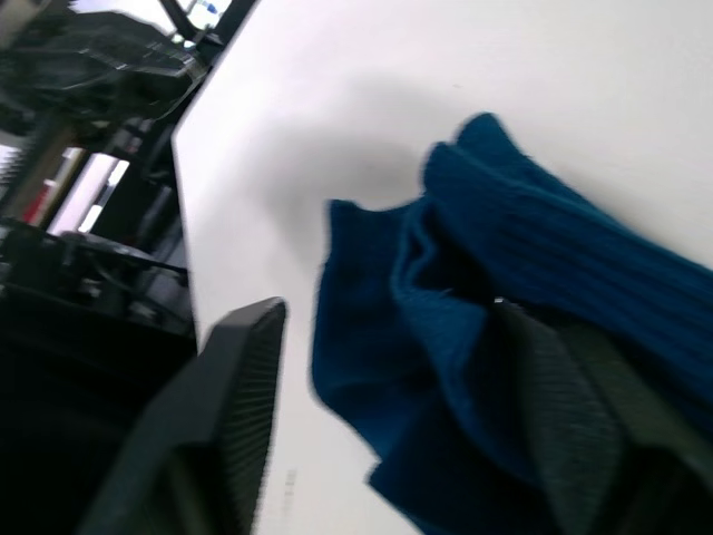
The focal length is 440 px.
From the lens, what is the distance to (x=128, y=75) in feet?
0.434

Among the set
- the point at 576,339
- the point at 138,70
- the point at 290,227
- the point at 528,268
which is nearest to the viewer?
the point at 576,339

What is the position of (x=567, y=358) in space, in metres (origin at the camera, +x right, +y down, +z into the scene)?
(0.034, 0.015, 0.069)

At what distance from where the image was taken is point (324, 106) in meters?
0.293

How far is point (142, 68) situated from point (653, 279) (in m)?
0.143

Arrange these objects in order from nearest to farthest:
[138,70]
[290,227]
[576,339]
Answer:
[576,339], [138,70], [290,227]

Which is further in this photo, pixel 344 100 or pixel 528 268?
pixel 344 100

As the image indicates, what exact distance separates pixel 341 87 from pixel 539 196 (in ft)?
0.740

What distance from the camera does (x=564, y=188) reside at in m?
0.100

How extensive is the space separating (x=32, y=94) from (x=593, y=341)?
19.1 cm

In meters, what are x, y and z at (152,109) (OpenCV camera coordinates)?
(-0.066, -0.050, 0.140)

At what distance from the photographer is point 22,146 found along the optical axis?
16.3cm

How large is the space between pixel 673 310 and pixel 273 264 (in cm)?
21.5

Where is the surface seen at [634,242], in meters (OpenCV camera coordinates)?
(0.051, -0.004, 0.080)

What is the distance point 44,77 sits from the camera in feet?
0.495

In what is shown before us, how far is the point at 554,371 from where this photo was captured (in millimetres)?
73

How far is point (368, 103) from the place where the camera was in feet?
0.833

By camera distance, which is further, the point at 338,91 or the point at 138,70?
the point at 338,91

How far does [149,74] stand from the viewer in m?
0.128

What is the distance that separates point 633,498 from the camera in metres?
0.062

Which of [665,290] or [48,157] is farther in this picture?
[48,157]

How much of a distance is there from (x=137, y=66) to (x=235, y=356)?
10.7 cm
